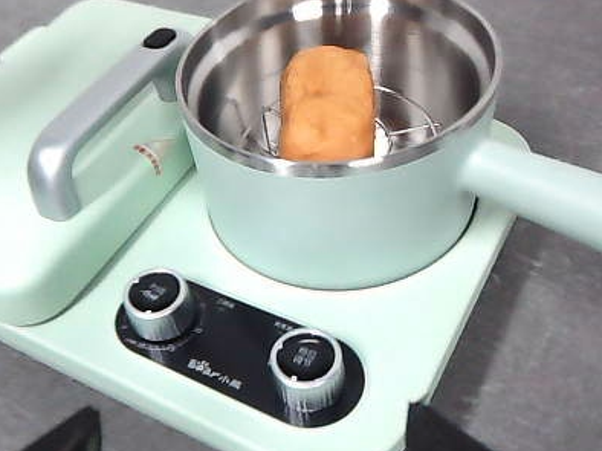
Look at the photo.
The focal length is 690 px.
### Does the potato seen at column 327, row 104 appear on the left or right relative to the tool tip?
Right.

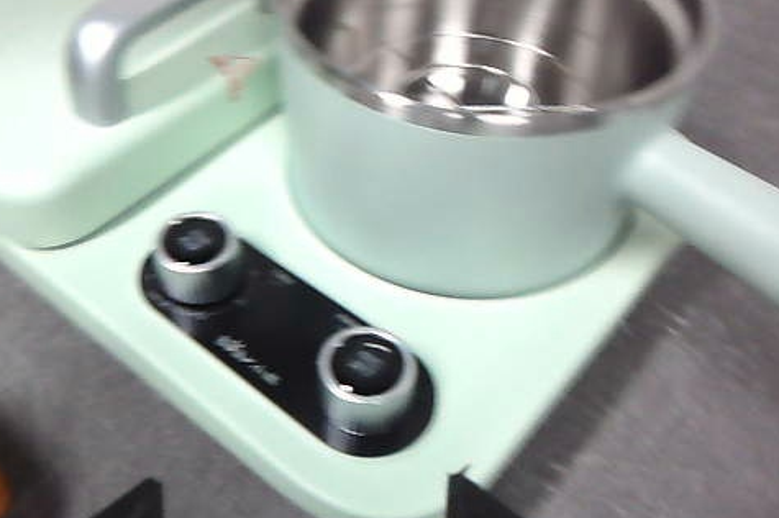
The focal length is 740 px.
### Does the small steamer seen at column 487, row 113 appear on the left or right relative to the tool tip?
Right.

